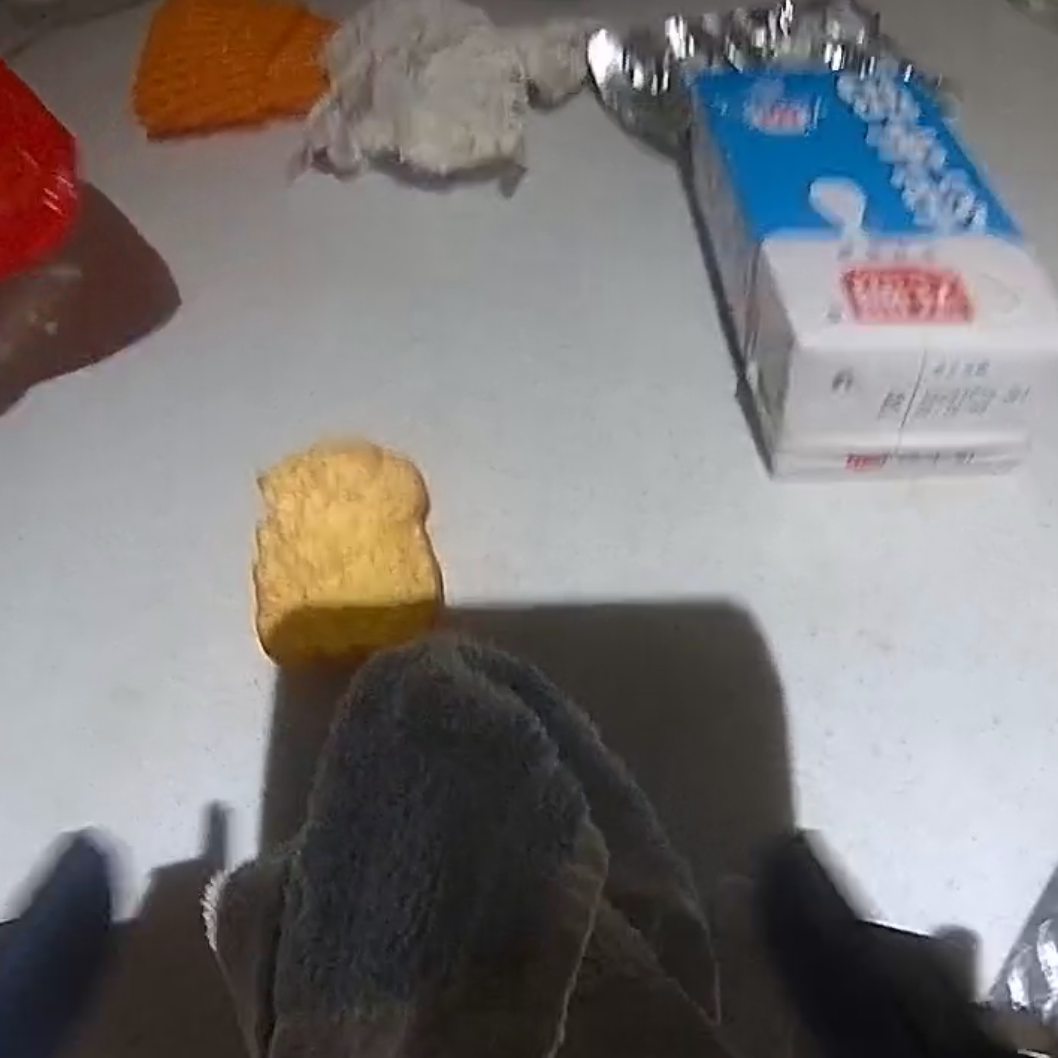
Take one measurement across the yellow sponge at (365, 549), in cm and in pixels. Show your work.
Real span ≈ 3.8 cm
Opposite edges: (251, 558), (432, 545)
Span in the image = √((432 − 251)² + (558 − 545)²) = 181 px
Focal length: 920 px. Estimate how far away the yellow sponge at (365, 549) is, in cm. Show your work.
Distance = focal length × real span / span in the image = 920 × 3.8 / 181 = 19.3 cm
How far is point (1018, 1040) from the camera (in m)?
0.066
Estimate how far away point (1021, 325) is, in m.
0.145
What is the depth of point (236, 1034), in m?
0.147
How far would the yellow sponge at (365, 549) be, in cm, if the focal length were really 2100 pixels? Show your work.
Distance = focal length × real span / span in the image = 2100 × 3.8 / 181 = 44.1 cm
